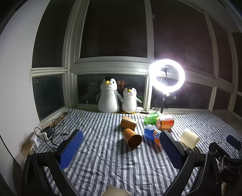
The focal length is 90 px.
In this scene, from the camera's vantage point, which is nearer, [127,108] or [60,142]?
[60,142]

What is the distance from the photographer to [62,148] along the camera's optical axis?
68 mm

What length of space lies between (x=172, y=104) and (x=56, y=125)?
1.01 metres

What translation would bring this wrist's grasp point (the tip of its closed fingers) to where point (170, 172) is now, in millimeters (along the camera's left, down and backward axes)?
(-181, 225, -107)

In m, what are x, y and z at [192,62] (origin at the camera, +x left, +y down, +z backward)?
(-0.715, -0.406, -0.676)

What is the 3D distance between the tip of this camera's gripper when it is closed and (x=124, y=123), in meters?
0.40

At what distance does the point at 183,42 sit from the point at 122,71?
703 mm

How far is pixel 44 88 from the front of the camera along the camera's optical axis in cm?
51.9

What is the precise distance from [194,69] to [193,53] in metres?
0.19

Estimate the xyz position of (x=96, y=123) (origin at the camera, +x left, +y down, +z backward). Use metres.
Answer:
(0.164, 0.137, -0.577)

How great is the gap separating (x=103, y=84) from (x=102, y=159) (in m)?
0.54

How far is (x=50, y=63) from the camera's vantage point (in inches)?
20.80

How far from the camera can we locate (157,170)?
259 millimetres

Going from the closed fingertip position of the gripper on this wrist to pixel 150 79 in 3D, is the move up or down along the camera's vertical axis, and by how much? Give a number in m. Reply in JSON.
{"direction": "up", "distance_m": 0.213}

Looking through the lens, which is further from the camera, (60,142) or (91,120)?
(91,120)

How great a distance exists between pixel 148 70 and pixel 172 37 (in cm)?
45.7

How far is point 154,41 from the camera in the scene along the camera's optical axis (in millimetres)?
654

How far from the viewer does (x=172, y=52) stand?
671 millimetres

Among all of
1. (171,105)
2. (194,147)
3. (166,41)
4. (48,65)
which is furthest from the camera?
(171,105)

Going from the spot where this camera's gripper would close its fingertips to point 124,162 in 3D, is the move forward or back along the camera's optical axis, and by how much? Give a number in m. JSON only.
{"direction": "forward", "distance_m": 0.178}

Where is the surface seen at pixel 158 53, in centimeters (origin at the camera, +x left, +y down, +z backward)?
(-32.8, -43.3, -68.9)

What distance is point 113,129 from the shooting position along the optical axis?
52.7cm

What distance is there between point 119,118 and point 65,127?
0.38 meters

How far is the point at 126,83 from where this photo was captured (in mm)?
806

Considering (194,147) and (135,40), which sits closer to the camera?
(194,147)

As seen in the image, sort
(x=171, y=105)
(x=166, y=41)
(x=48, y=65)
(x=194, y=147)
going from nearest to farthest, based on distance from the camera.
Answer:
(x=194, y=147), (x=48, y=65), (x=166, y=41), (x=171, y=105)

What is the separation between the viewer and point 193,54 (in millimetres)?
648
